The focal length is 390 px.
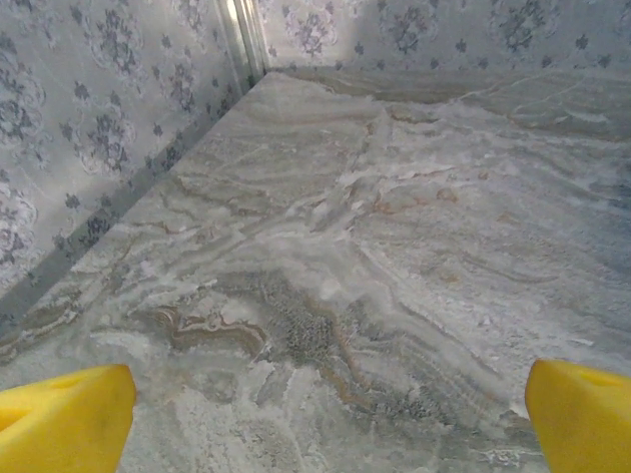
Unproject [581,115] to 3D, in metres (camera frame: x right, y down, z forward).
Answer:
(0.218, -0.099, 0.316)

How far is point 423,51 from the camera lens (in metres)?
0.442

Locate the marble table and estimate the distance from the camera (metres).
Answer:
[327,248], 0.247 metres

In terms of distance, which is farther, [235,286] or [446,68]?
[446,68]

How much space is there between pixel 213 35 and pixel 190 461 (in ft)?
1.442

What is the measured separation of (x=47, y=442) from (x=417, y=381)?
0.474ft

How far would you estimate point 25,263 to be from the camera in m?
0.286

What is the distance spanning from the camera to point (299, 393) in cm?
17.9

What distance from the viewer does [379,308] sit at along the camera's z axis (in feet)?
0.681

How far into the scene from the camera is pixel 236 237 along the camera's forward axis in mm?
267

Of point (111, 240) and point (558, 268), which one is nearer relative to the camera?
point (558, 268)

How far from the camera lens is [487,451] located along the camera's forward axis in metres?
0.150

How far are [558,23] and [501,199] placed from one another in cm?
25.5

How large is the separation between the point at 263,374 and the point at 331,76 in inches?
14.34

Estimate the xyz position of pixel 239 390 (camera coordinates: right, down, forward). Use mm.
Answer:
(-36, 72, 185)

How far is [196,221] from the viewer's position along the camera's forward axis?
0.939 ft

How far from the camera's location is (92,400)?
0.080 m
